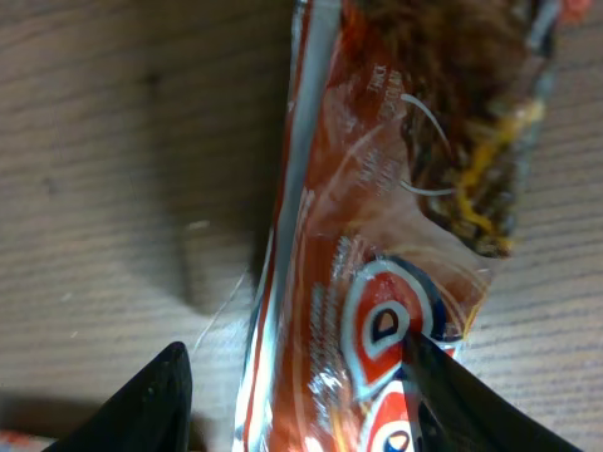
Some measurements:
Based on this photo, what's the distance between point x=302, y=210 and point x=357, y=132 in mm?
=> 20
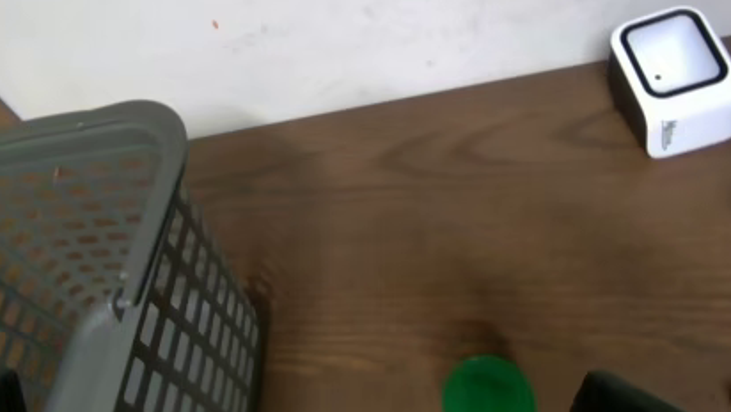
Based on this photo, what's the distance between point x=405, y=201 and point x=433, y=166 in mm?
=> 55
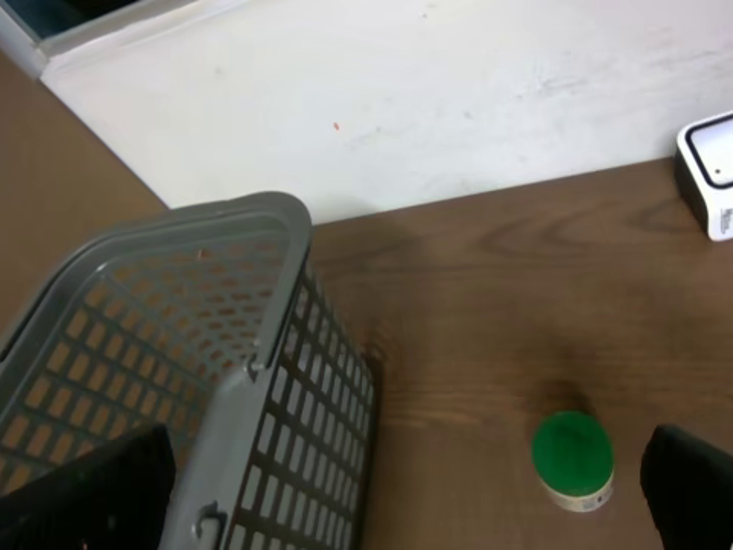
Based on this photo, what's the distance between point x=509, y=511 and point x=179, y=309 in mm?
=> 413
